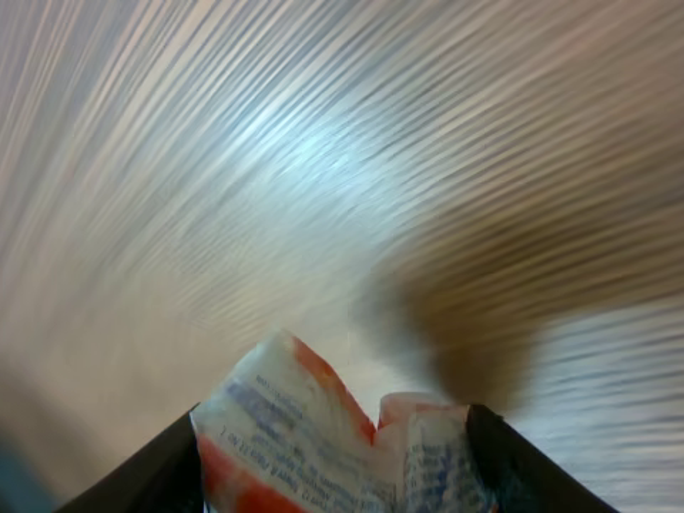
[request] Which object lies further away from the lens, the spot at (x=270, y=418) or the spot at (x=351, y=260)?
[reply] spot at (x=351, y=260)
[request] Compare the spot at (x=240, y=57) with the spot at (x=32, y=289): which one is closer to the camera?
[reply] spot at (x=240, y=57)
[request] Please report the distance between the lens and the spot at (x=449, y=53). Answer in meters.
[reply] 0.089
[request] Does the spot at (x=231, y=423) sit beyond the 0.03 metres mark from the camera?
[reply] Yes
[request] From this vantage point, how far off is the spot at (x=277, y=204) (meters)?
[reply] 0.129
[request] Determine the distance from the spot at (x=231, y=423) to the spot at (x=240, y=57). Answer in meters.
[reply] 0.086
[request] Please estimate how far the spot at (x=32, y=289) lies from the spot at (x=270, y=418). Answer in meters.
[reply] 0.221
